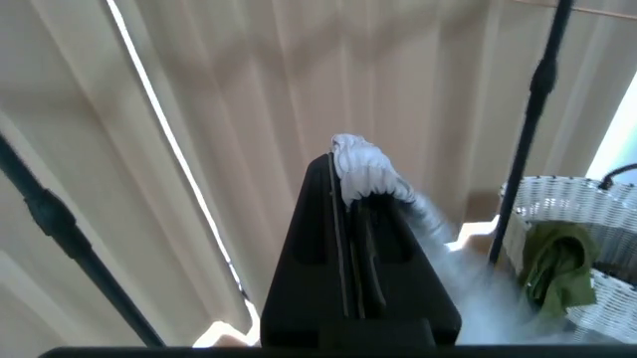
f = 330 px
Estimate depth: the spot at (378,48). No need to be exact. Around 70 centimeters.
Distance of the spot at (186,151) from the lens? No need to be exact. Around 67 centimeters.
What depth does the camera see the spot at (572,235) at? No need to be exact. Around 56 centimeters.
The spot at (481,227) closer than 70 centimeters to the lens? Nope.
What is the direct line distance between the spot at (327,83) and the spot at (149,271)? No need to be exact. Around 66 centimeters.
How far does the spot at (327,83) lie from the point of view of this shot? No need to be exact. Around 70 centimeters.
